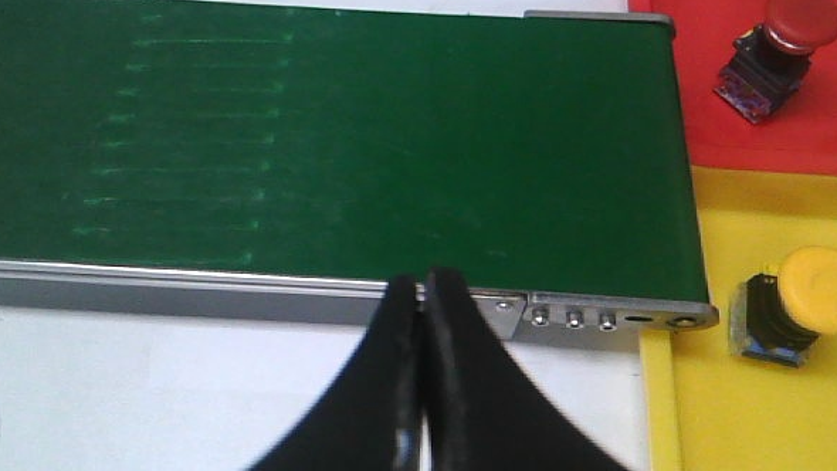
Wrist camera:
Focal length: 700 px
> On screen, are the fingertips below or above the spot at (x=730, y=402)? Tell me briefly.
In the photo, the fingertips are above the spot at (x=730, y=402).
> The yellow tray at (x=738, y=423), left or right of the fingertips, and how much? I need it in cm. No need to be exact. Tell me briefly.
About 15 centimetres to the right.
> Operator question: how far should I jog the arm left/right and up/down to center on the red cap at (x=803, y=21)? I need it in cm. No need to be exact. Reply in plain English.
19 centimetres to the right and 0 centimetres up, then it's aligned.
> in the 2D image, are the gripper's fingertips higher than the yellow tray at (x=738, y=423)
Yes.
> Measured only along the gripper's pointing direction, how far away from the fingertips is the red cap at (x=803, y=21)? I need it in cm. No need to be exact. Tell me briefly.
Roughly 25 centimetres ahead of the tips.
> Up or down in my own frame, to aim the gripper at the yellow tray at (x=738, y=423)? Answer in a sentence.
For pointing at the yellow tray at (x=738, y=423), the required vertical shift in the tool frame is down.
